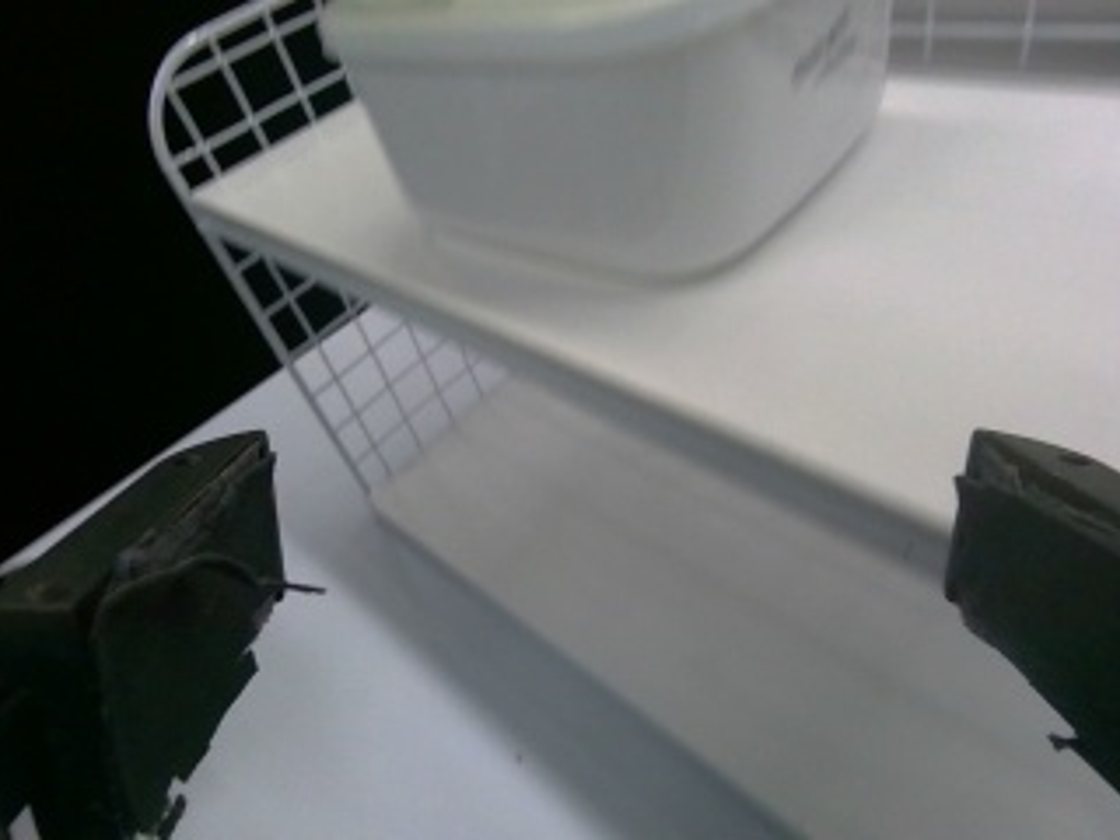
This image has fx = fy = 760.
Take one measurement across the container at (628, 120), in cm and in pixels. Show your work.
Real size ≈ 12.1 cm
Edges: (383, 141), (855, 141)
Size in pixels = 855 − 383 = 472 px
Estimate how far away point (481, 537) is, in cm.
38.8
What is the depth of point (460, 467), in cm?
43.0
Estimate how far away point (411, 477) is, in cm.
43.6
